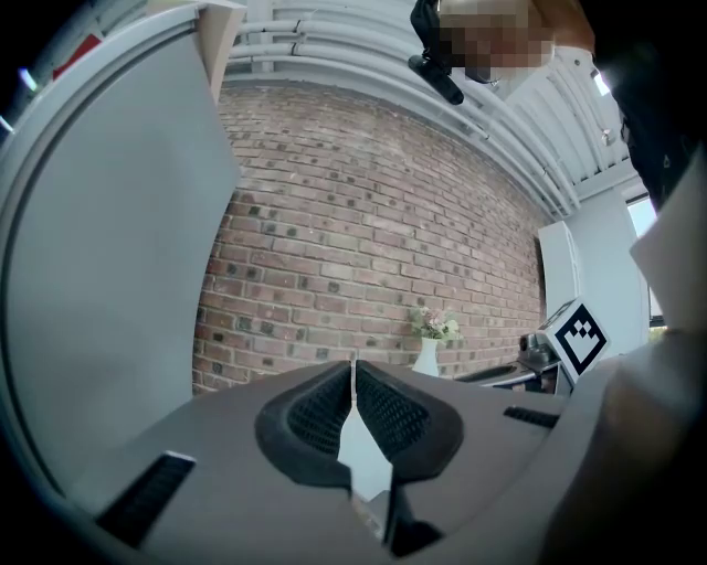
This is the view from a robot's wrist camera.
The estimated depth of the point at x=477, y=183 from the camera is 0.971 m.
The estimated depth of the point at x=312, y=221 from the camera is 0.621 m.
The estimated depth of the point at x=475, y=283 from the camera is 0.800 m.
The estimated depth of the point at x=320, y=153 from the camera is 0.677 m.
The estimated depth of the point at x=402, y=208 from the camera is 0.740 m.
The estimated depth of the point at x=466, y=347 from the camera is 0.730 m.
